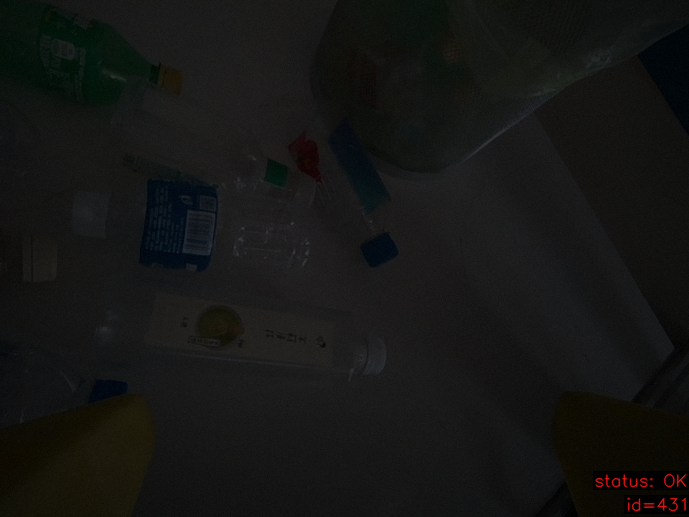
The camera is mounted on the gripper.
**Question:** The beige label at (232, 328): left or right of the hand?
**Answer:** Left.

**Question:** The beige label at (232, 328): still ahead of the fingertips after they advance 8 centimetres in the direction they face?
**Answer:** Yep.

